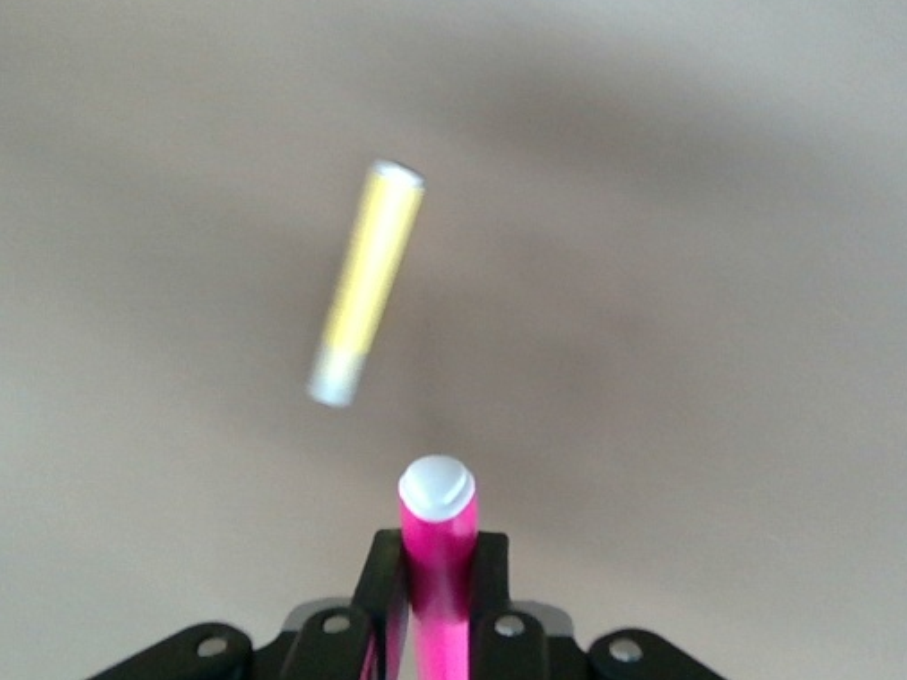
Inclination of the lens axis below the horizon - 62°
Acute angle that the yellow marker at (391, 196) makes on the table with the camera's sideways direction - 71°
